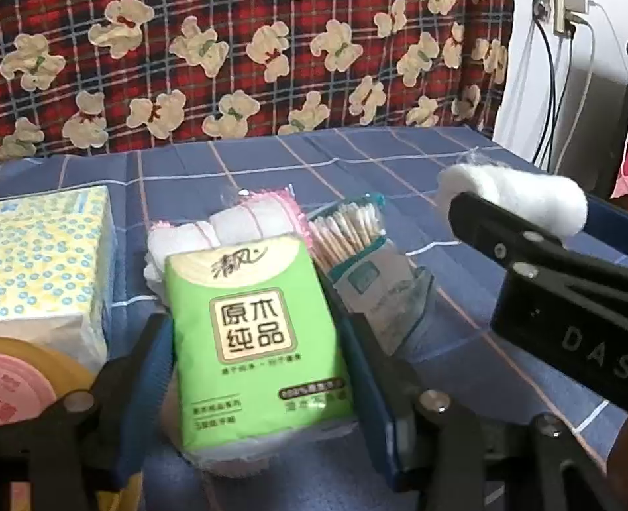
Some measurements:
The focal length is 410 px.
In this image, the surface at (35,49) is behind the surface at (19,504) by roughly 238 mm.
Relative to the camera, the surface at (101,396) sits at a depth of 75 mm.
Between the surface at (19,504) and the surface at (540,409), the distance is 241 mm.
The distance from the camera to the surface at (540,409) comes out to 192 mm.
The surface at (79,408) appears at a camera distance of 70 mm.
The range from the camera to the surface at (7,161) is 381 mm.
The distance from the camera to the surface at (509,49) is 638 mm.
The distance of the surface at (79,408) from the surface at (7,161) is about 472 mm.
